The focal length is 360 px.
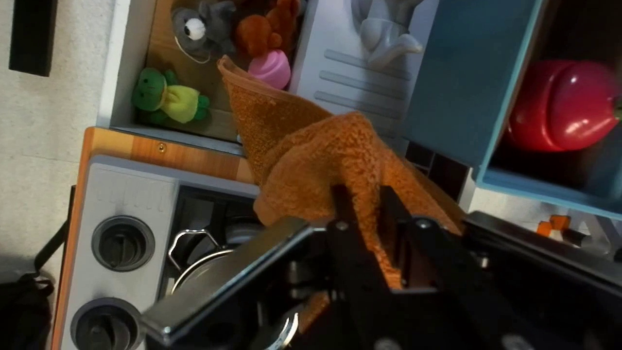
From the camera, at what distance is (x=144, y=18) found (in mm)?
325

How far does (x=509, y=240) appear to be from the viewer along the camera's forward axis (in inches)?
4.41

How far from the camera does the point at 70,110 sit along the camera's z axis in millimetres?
819

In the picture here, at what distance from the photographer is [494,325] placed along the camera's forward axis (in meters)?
0.07

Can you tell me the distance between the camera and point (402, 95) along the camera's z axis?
30.0 centimetres

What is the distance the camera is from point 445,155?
7.87 inches

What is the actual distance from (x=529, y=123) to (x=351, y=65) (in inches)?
6.00

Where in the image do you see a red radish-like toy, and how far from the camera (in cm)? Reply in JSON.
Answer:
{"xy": [559, 107], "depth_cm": 17.6}

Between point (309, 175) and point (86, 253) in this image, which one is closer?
point (309, 175)

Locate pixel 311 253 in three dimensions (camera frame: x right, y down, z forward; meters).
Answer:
(0.000, 0.026, 0.117)

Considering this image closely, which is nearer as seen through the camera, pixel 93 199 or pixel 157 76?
pixel 93 199

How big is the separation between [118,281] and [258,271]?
10.25 inches

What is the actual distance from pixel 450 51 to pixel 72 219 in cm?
32.3

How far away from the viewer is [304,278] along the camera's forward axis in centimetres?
11.2

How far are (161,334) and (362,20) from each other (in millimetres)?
270

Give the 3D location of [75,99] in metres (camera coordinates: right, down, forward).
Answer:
(-0.536, -0.172, 0.816)

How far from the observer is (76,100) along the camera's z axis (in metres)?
0.82

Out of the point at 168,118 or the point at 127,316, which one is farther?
the point at 168,118
